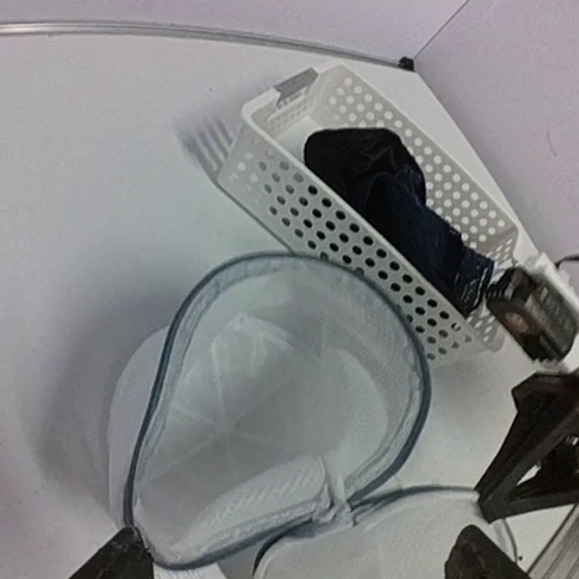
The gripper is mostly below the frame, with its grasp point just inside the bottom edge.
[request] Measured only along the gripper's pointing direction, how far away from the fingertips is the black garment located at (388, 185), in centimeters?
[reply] Something like 31.6 cm.
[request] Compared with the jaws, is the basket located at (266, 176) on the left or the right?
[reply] Left, as far as I can tell.
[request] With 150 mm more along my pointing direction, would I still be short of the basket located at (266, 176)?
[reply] yep
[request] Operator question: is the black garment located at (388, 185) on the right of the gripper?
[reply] yep
